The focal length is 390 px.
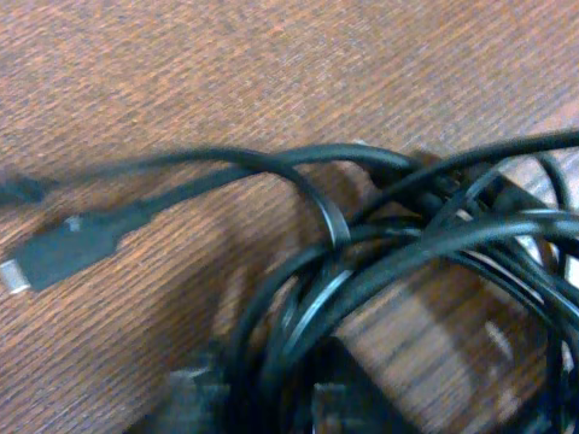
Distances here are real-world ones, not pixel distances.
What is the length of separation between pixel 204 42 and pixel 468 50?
8.4cm

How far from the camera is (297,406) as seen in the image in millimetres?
91

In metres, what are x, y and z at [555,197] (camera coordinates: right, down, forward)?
(0.080, -0.006, 0.117)

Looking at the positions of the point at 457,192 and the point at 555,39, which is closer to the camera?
the point at 457,192

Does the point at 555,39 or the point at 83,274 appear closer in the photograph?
the point at 83,274

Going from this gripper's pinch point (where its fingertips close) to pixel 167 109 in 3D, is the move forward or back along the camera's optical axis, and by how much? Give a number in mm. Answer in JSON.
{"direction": "forward", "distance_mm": 18}

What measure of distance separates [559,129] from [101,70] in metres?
0.141

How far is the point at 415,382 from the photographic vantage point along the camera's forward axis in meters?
0.106

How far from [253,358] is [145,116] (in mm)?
74

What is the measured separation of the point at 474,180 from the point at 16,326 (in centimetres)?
12.3

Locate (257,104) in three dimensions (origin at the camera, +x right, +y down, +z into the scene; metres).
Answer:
(-0.009, -0.033, 0.116)

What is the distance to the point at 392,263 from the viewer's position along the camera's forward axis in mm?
86

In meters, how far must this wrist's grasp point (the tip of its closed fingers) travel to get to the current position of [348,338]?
0.021

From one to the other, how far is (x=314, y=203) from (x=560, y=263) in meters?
0.072

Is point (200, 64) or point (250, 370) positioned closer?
point (250, 370)

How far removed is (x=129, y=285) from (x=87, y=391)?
28 millimetres

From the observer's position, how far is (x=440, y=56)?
12.4 cm

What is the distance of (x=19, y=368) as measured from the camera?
9.8 cm

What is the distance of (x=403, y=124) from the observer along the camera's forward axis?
0.119m

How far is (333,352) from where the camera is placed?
0.275ft

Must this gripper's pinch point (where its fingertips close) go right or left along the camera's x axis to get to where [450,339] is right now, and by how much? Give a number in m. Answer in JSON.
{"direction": "right", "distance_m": 0.046}

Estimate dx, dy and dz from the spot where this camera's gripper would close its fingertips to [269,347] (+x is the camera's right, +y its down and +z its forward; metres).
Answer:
(-0.003, -0.004, -0.005)

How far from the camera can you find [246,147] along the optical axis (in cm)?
11.3

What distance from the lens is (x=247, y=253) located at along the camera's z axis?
0.108 metres

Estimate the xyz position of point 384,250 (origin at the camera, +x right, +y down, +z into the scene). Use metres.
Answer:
(0.024, 0.008, 0.100)
